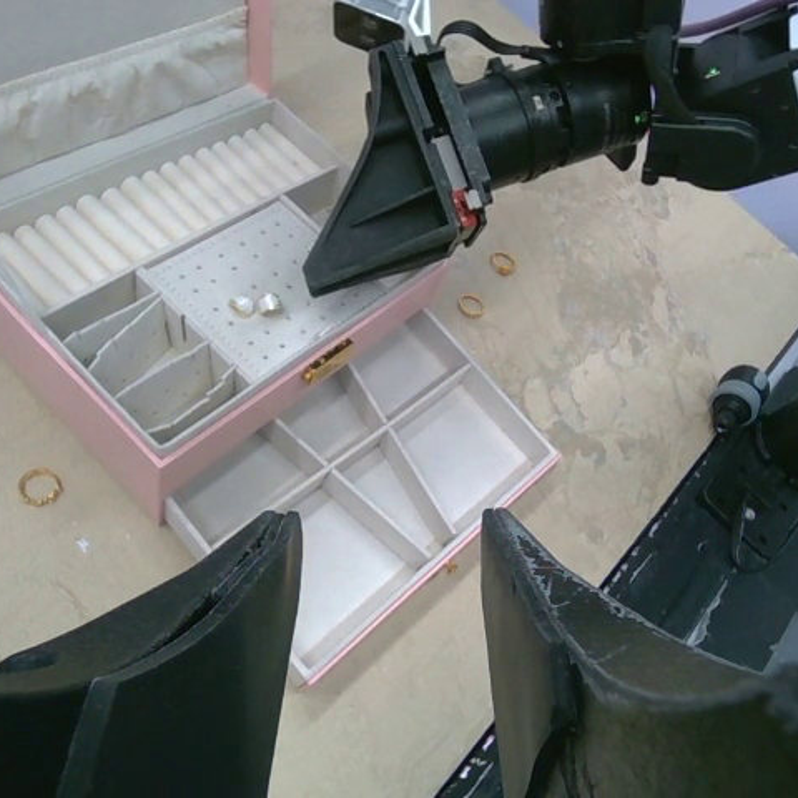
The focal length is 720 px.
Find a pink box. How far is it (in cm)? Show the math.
Location: (123, 187)
Endpoints: (19, 370), (336, 156)
Apparent size = √((336 − 19)² + (370 − 156)²) = 382 px
Actual size ≈ 23.7 cm
Distance = focal length × actual size ÷ apparent size = 720 × 23.7 ÷ 382 = 44.7 cm
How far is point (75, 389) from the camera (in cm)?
34.9
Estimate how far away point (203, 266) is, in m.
0.405
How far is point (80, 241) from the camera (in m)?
0.397
